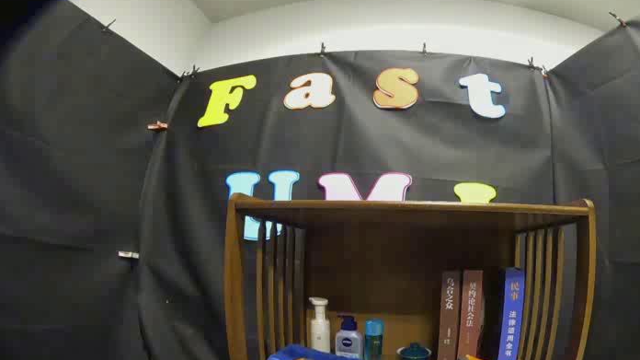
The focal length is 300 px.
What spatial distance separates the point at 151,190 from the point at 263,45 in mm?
1159

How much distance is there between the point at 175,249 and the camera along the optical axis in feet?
3.938

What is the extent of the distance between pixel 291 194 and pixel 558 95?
1438 millimetres

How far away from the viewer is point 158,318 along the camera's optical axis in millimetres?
1091

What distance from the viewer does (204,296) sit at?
1.120 metres

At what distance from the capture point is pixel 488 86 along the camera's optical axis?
1.303 m

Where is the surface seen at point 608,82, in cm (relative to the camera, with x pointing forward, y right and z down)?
(79.6, 116.9, -61.6)

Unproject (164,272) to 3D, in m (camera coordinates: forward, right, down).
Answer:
(1.151, -0.715, 0.411)

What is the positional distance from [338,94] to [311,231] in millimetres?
882

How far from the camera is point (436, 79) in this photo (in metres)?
1.368

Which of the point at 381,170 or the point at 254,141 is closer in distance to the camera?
the point at 381,170

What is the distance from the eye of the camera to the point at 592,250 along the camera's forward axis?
0.278 m

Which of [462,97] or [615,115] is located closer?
[615,115]

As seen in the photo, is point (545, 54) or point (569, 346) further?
point (545, 54)

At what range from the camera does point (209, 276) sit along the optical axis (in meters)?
1.125

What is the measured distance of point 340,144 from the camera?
50.24 inches

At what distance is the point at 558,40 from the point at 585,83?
2.344 ft

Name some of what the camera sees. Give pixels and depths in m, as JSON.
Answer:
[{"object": "small bowl", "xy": [414, 354], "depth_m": 0.497}]
